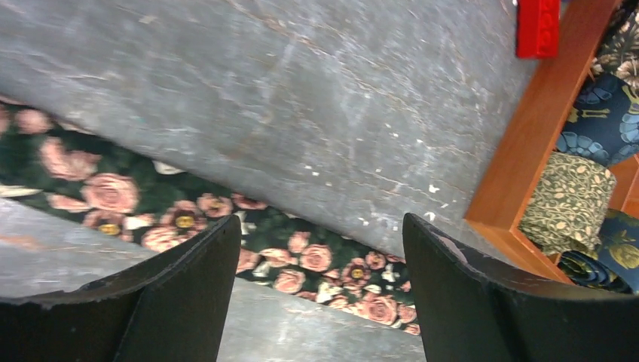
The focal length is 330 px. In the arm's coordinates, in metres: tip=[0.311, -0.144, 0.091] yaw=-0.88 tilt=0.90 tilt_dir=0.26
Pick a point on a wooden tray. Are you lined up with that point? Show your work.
Wooden tray: pixel (522, 154)
Where the gripper would land if it went straight down: (267, 201)
Gap right in the image ≈ 0.236 m
Gap up in the image ≈ 0.030 m
Image right, in the arm's axes = (cos(yaw), sin(yaw)) = (cos(-0.88), sin(-0.88)) = (0.637, -0.771)
Image up, in the arm's axes = (-sin(yaw), cos(yaw)) = (0.771, 0.637)
Move = gap right × image right + gap up × image up = 0.236 × (0.637, -0.771) + 0.030 × (0.771, 0.637) = (0.173, -0.163) m
Goal = tip + move = (0.311, -0.144) + (0.173, -0.163) = (0.484, -0.307) m
Length of the move = √(0.173² + (-0.163)²) = 0.238 m
Lined up (within 0.02 m)? 0.238 ≥ 0.02, so no
